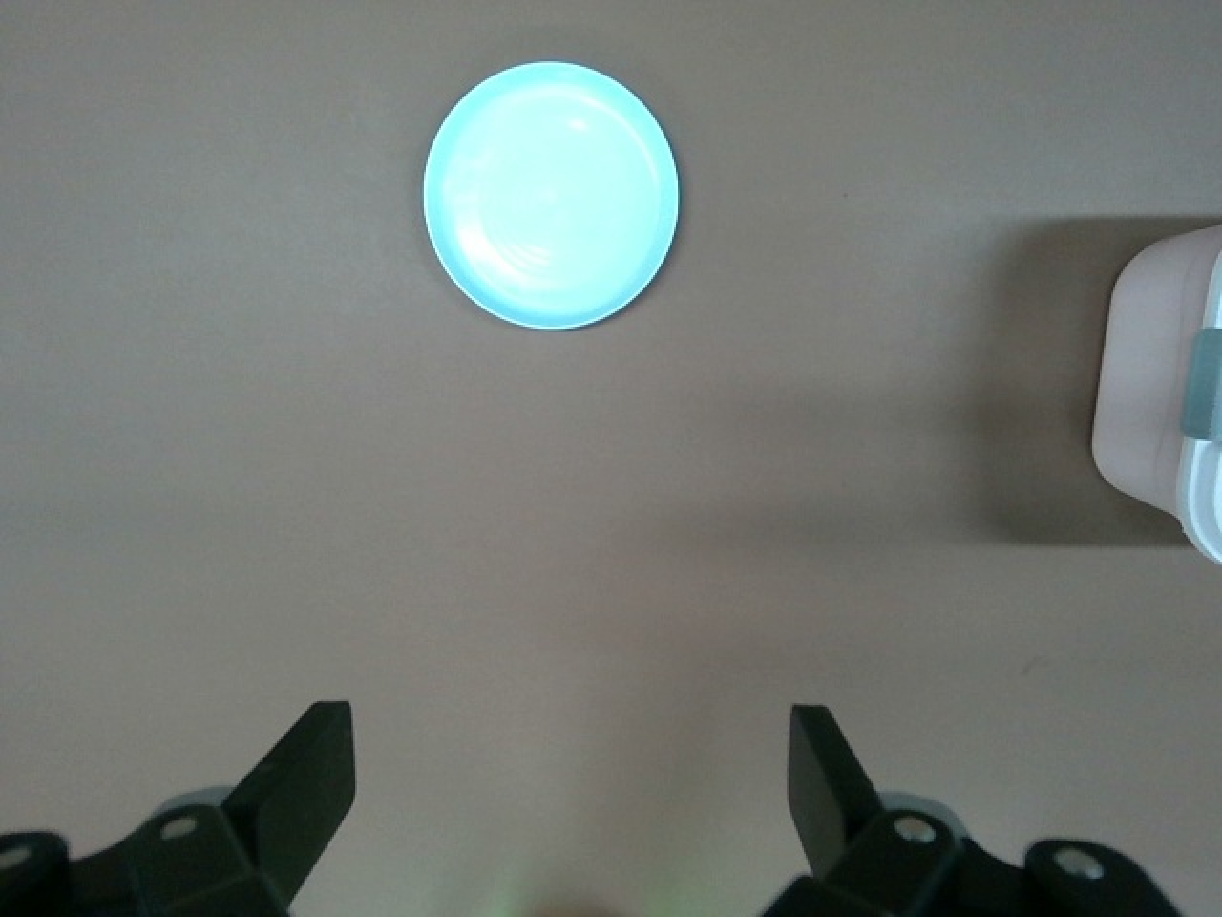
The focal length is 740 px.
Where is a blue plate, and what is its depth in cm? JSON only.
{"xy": [548, 172], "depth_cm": 54.6}
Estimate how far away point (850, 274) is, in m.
0.564
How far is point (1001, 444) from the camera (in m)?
0.589
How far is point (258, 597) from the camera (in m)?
0.619
